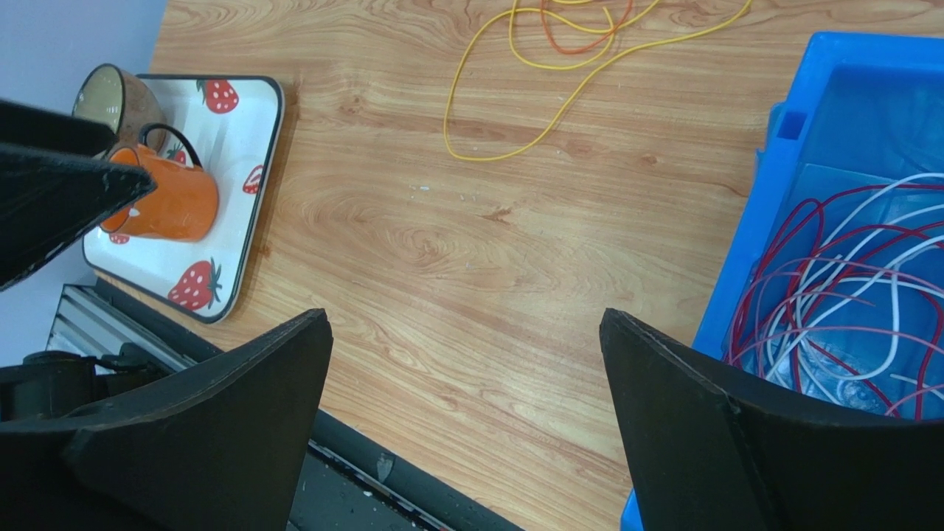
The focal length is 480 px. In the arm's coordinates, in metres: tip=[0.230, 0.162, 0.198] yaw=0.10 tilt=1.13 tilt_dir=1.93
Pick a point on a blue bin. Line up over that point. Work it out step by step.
Blue bin: pixel (776, 167)
Spot straight below the gripper: (603, 334)
Error right in the picture: about 0.094 m
Error up in the picture: about 0.058 m
Picture right, in the arm's axes = (cos(yaw), sin(yaw)) = (cos(0.10), sin(0.10)) = (0.995, 0.100)
Picture up, in the arm's axes = (-sin(yaw), cos(yaw)) = (-0.100, 0.995)
Move = error right * picture right + error up * picture up = 0.094 * (0.995, 0.100) + 0.058 * (-0.100, 0.995) = (0.088, 0.067) m
Target = tip + move = (0.230, 0.162) + (0.088, 0.067) = (0.318, 0.229) m
Distance to move = sqrt(0.088^2 + 0.067^2) = 0.111 m
Already lined up (within 0.02 m)? 0.111 >= 0.02, so no
